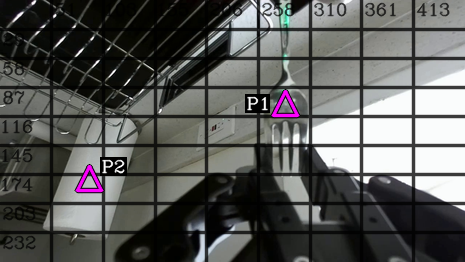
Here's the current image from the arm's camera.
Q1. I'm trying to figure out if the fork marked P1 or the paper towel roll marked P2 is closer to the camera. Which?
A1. The fork

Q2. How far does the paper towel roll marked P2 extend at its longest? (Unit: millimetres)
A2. 266 mm

